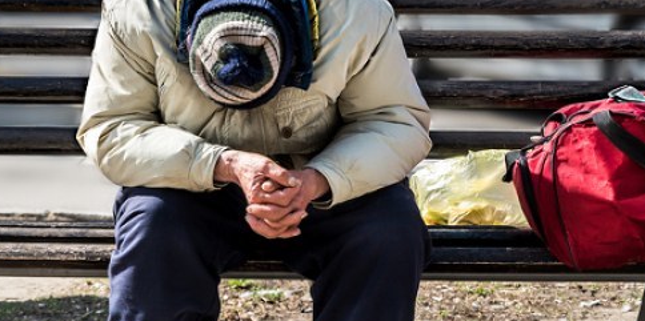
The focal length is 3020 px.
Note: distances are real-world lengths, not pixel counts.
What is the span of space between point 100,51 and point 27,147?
44.2 inches

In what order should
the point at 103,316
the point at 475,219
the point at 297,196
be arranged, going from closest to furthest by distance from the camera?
the point at 297,196 < the point at 475,219 < the point at 103,316

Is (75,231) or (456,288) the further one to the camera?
(456,288)

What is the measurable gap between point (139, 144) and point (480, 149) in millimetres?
1727

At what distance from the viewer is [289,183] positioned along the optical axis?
6.66 metres

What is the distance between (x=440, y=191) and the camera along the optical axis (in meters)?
8.41

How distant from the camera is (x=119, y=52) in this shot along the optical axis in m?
7.01

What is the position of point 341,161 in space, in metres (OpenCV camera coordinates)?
(0.04, 0.00, 6.84)

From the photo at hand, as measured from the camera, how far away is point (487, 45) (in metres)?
8.29

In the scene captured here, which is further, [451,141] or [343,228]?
[451,141]

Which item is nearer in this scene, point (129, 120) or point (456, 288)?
point (129, 120)

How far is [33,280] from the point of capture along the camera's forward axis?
1114 cm

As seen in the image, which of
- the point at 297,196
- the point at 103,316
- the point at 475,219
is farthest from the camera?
the point at 103,316

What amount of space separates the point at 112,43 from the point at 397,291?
893mm

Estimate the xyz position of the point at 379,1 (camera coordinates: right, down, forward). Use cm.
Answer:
(13, -37, 712)

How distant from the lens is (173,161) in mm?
6809

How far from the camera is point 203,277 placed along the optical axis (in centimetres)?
686

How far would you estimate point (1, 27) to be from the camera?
8.28 m

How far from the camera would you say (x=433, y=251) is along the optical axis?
728 centimetres

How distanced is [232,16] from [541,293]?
413 centimetres

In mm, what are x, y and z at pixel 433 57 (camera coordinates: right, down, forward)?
(313, -288, 8505)

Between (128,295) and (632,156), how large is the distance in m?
1.22

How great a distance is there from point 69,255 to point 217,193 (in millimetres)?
423
